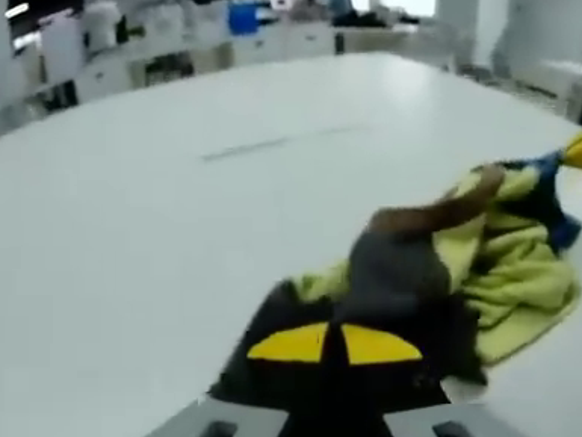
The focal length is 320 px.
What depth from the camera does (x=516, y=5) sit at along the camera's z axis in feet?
9.545

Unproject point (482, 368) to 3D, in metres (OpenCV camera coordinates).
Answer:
(0.116, 0.098, 0.160)

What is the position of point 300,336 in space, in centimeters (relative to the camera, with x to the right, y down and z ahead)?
(0.2, 4.0, 10.4)

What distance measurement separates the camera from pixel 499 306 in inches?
7.22

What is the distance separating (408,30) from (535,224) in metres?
2.645

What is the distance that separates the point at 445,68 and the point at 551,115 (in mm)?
2058

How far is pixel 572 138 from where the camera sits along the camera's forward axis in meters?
0.424

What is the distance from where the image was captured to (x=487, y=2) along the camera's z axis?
276.2 cm

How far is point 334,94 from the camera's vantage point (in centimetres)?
62.5

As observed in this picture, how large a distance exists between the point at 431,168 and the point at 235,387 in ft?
1.164

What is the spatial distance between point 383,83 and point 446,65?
204.5 centimetres

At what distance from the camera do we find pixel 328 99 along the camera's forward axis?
59.7cm

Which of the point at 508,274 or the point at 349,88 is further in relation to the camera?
the point at 349,88

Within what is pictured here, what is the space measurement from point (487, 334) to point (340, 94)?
562mm

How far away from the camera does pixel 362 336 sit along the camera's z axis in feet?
0.326

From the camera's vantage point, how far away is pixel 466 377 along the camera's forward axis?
0.158 m

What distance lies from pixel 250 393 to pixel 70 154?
0.597 m

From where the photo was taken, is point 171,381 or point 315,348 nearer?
point 315,348

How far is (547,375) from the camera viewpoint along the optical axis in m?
0.140

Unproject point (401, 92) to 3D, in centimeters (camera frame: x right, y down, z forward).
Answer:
(23.4, -26.9, 62.4)

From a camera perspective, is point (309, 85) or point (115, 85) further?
point (115, 85)

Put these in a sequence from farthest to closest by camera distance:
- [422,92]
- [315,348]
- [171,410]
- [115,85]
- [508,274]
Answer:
1. [115,85]
2. [422,92]
3. [508,274]
4. [171,410]
5. [315,348]

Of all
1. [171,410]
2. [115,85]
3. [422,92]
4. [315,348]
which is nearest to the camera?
[315,348]
